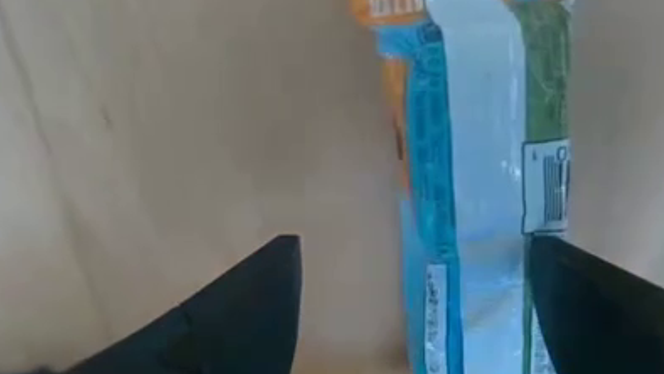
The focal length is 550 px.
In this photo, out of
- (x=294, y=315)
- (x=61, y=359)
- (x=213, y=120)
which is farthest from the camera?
(x=61, y=359)

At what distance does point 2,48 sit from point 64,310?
0.228 ft

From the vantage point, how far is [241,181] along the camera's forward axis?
0.416 feet

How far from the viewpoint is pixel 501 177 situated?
3.91 inches

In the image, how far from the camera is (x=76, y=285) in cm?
14.3

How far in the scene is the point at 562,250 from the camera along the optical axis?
3.66 inches

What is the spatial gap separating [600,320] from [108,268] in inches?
4.52

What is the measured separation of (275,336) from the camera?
8.7 cm

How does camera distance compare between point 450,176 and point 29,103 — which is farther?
point 29,103

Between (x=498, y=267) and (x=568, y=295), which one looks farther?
(x=498, y=267)

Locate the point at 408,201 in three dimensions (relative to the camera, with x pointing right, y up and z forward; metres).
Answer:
(0.015, -0.003, 0.108)

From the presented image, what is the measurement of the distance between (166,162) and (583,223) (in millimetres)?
98

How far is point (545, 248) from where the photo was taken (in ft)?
0.32

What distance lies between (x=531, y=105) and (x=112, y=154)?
0.09 meters

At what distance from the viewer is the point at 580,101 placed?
113mm

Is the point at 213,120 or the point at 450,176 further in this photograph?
the point at 213,120

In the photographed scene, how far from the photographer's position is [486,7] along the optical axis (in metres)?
0.09

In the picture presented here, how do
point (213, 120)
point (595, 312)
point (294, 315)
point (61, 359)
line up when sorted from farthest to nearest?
point (61, 359) → point (213, 120) → point (294, 315) → point (595, 312)

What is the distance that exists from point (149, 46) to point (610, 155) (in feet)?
0.34

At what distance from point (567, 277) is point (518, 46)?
0.129ft

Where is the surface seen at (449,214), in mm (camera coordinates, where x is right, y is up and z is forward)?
(22, -5, 103)

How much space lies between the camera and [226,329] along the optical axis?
0.07 metres

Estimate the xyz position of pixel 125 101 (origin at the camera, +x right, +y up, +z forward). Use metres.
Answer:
(-0.045, 0.018, 0.120)
